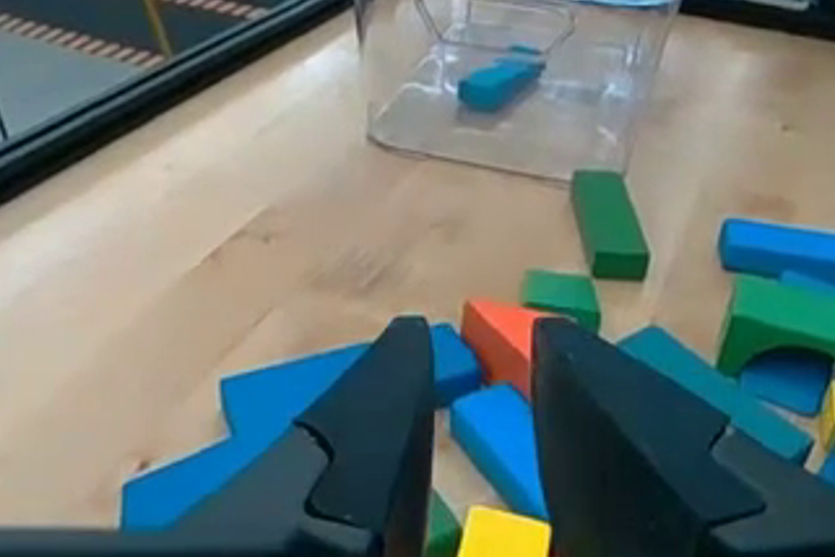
Does a 360 mm forward stroke of the gripper leave the fingertips short of the green block located at (784, 316)? Answer: no
From the green block located at (784, 316), is the gripper toward the right or left edge of the image? Answer: left
